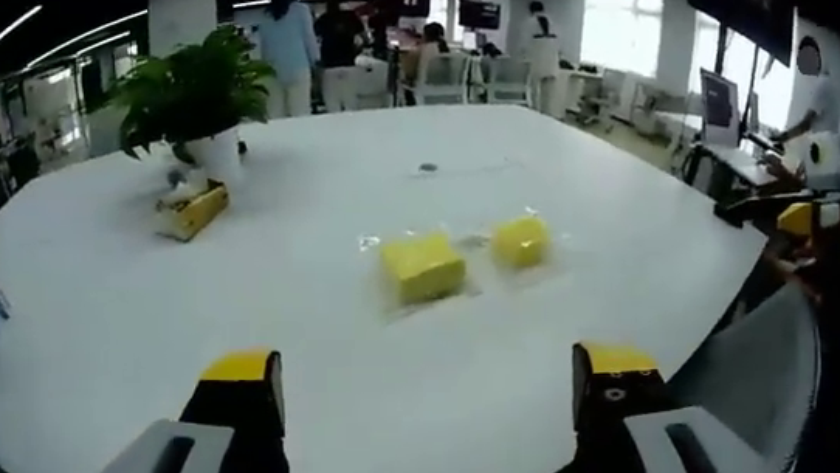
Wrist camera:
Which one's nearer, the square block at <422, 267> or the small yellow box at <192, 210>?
the square block
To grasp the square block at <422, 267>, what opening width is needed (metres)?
0.096 m
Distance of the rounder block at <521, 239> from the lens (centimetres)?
44.3 cm
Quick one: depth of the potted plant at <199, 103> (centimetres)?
46.4 cm
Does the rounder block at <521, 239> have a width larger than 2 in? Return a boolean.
true
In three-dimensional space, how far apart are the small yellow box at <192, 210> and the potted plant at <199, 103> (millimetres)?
191 mm
